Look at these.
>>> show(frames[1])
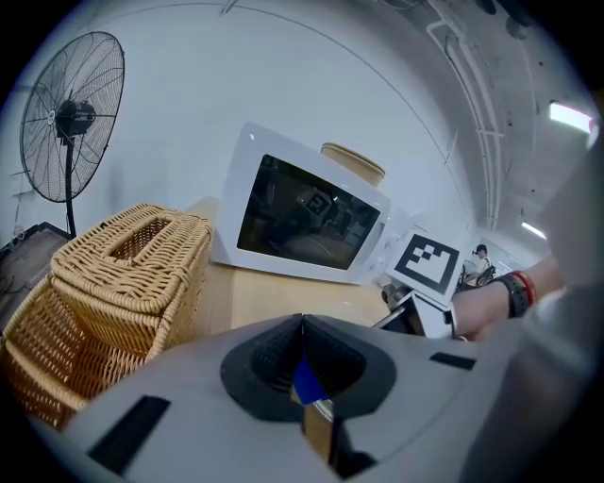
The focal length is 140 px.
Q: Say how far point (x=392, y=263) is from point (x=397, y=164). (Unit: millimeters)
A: The actual distance between point (x=392, y=263) and point (x=397, y=164) is close to 1414 millimeters.
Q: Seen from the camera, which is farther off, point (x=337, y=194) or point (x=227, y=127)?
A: Between point (x=337, y=194) and point (x=227, y=127), the object deeper in the scene is point (x=227, y=127).
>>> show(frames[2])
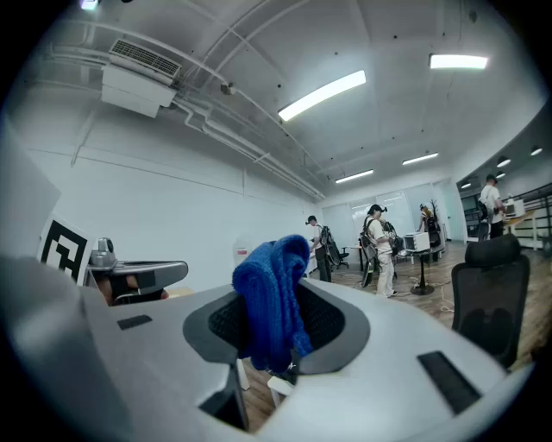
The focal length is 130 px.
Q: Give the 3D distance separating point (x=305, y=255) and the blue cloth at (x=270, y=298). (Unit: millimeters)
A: Measured in 3D, the distance from point (x=305, y=255) to the blue cloth at (x=270, y=298) is 43 millimeters.
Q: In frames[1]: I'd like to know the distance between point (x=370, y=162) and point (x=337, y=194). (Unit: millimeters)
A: In the real scene, point (x=370, y=162) and point (x=337, y=194) are separated by 129 millimeters, point to point.
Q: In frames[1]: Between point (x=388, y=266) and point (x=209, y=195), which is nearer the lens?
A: Looking at point (x=209, y=195) and point (x=388, y=266), the camera sits closer to point (x=388, y=266).
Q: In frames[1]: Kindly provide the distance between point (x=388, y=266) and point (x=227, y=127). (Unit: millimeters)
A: The 3D distance between point (x=388, y=266) and point (x=227, y=127) comes to 1028 millimeters.
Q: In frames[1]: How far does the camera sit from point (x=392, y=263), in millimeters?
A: The camera sees point (x=392, y=263) at a depth of 125 millimeters.
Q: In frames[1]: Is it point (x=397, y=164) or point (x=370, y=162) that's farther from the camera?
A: Of point (x=397, y=164) and point (x=370, y=162), the one farther from the camera is point (x=397, y=164).
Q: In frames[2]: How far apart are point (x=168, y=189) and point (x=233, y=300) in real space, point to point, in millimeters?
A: The direct distance between point (x=168, y=189) and point (x=233, y=300) works out to 2052 millimeters.
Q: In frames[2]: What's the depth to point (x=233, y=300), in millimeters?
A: The distance from the camera to point (x=233, y=300) comes out to 70 millimeters.
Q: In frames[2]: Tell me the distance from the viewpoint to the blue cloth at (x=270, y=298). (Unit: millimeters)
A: The camera is separated from the blue cloth at (x=270, y=298) by 71 millimeters.
